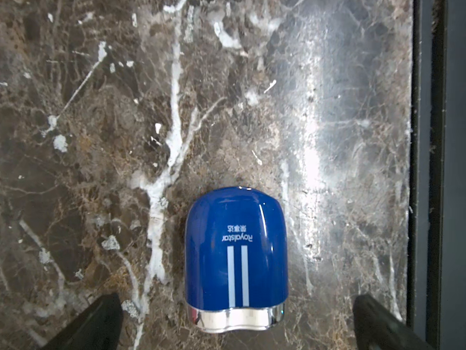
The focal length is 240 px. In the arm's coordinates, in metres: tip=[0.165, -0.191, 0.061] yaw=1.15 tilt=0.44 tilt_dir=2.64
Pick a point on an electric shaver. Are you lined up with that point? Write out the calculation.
Electric shaver: at (235, 249)
Where the gripper would land: (235, 277)
Error right in the image ≈ 0.001 m
Error up in the image ≈ 0.012 m
Image right, in the arm's axes = (cos(yaw), sin(yaw)) = (cos(1.15), sin(1.15)) = (0.408, 0.913)
Image up, in the arm's axes = (-sin(yaw), cos(yaw)) = (-0.913, 0.408)
Move = error right · image right + error up · image up = 0.001 · (0.408, 0.913) + 0.012 · (-0.913, 0.408) = (-0.011, 0.006) m
Target = tip + move = (0.165, -0.191) + (-0.011, 0.006) = (0.154, -0.185) m
Length of the move = √((-0.011)² + 0.006²) = 0.013 m
Lined up (within 0.02 m)? 0.013 < 0.02, so yes
